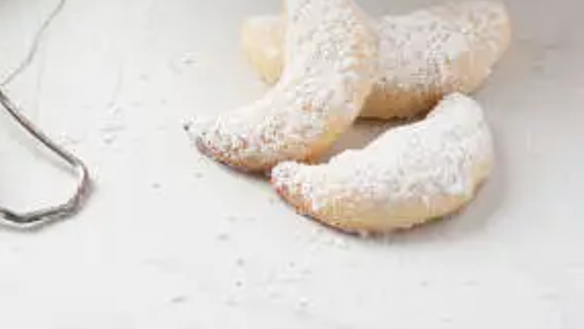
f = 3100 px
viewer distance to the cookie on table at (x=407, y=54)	73.9 cm
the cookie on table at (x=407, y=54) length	6.1 cm
